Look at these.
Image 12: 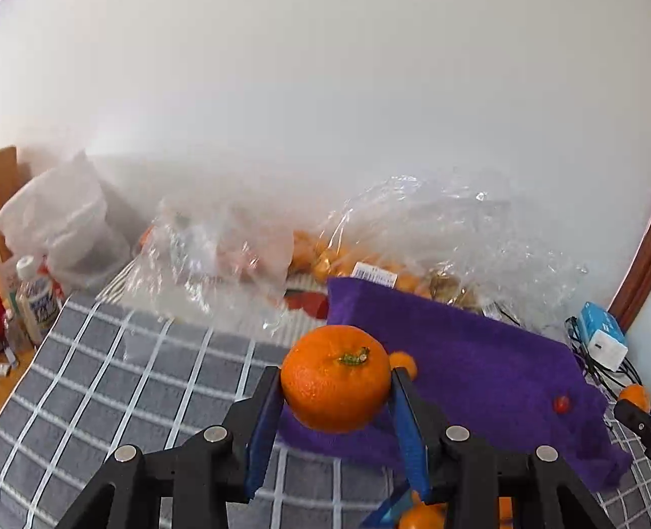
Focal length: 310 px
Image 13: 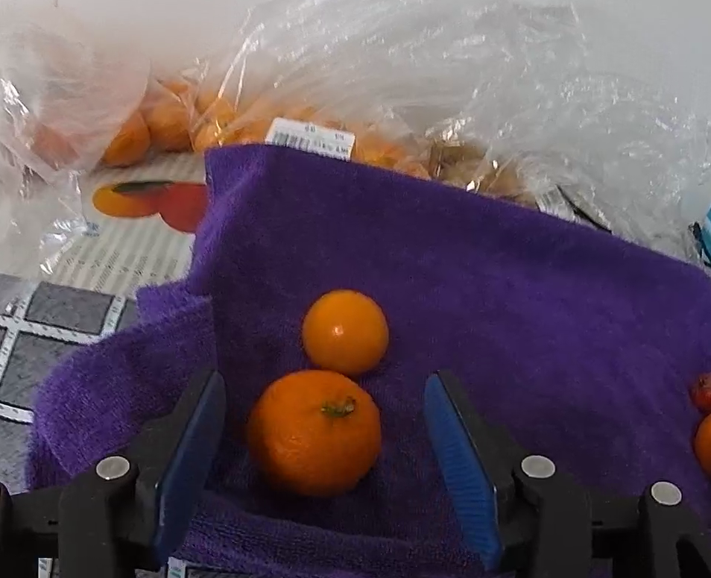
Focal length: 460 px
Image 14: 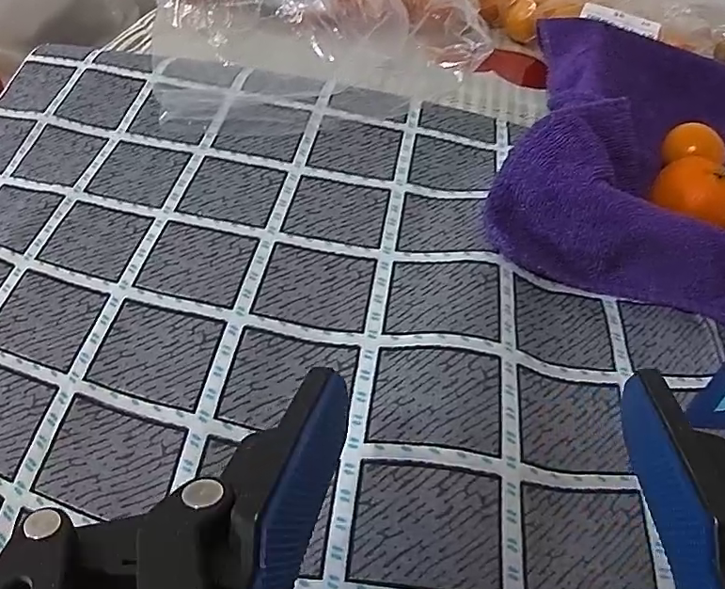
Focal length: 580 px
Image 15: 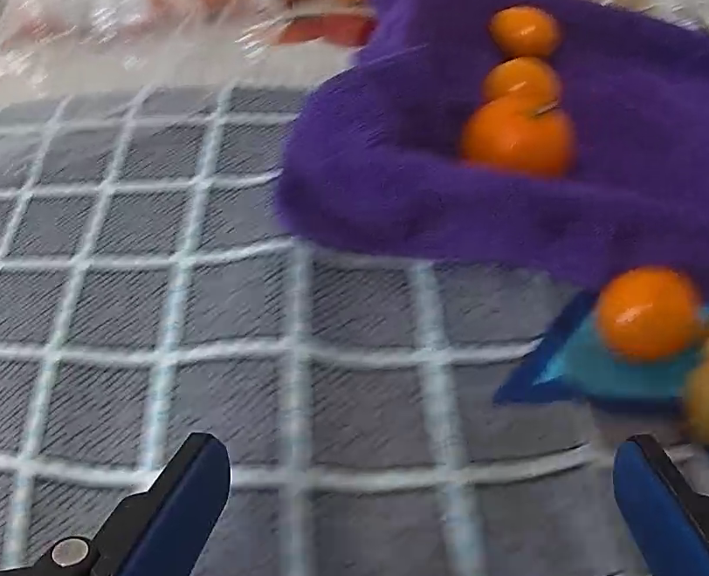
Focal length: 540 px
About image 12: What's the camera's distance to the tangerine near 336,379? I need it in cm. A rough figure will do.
That's 10 cm.

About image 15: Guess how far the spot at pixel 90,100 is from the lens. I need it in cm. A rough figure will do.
Depth: 23 cm.

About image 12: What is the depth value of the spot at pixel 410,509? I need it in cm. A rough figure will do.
16 cm.

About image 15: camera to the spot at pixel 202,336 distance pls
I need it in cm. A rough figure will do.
16 cm or so.

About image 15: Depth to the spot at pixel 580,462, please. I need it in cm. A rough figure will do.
14 cm from the camera.

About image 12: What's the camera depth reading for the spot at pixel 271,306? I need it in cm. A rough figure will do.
It's about 29 cm away.

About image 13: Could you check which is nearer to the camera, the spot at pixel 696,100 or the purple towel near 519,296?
That would be the purple towel near 519,296.

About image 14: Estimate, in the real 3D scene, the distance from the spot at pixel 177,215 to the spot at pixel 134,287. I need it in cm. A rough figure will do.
Somewhere around 4 cm.

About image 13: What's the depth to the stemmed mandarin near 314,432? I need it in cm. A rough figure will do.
Looks like 13 cm.

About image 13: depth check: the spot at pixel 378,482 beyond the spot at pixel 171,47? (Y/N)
N

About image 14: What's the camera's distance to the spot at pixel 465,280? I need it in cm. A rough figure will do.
It's 19 cm away.

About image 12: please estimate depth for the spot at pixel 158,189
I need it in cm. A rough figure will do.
It's 47 cm away.

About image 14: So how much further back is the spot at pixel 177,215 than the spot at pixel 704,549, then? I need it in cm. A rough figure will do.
15 cm.

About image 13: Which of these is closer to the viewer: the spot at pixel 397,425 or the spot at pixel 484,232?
The spot at pixel 397,425.

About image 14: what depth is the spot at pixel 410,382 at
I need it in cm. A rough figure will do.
It's about 17 cm away.

